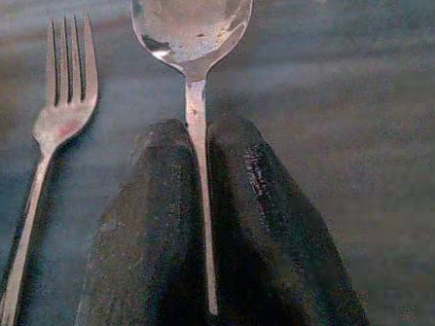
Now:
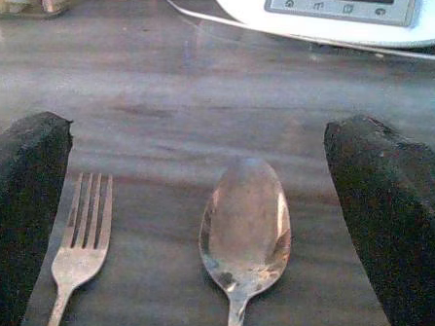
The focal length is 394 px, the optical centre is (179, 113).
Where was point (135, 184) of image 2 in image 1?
[125, 25]
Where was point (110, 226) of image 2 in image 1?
[96, 72]
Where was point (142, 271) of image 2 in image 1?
[141, 112]
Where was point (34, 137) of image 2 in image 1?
on the gripper
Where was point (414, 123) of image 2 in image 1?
out of view
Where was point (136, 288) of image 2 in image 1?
[136, 131]
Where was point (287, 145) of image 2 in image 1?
out of view
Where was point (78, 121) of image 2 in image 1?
out of view
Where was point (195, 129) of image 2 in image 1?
out of view
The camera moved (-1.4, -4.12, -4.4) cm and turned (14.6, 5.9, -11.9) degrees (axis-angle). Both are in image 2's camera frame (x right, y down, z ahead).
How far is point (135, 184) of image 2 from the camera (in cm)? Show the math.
In image 1: (125, 25)
Lens distortion: small
Without the rotation = (125, 25) rotated by (-14.6, -5.9, 11.9) degrees = (94, 112)
Disparity in y = 112 − 184 = -72 px
Pixels from centre = 112 − 113 = -1 px
Depth = (focal length × move down − pixels from centre × move ahead) ÷ disparity = (394 × (-4.12) − (-1) × (-4.4)) ÷ (-72) = (-1623.28 − 4.4) ÷ (-72) = -1627.68 ÷ (-72) = 22.6 cm
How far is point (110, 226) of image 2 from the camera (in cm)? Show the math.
In image 1: (96, 72)
Lens distortion: small
Without the rotation = (96, 72) rotated by (-14.6, -5.9, 11.9) degrees = (53, 151)
Disparity in y = 151 − 226 = -75 px
Pixels from centre = 151 − 113 = 38 px
Depth = (focal length × move down − pixels from centre × move ahead) ÷ disparity = (394 × (-4.12) − 38 × (-4.4)) ÷ (-75) = (-1623.28 − (-167.2)) ÷ (-75) = -1456.08 ÷ (-75) = 19.4 cm
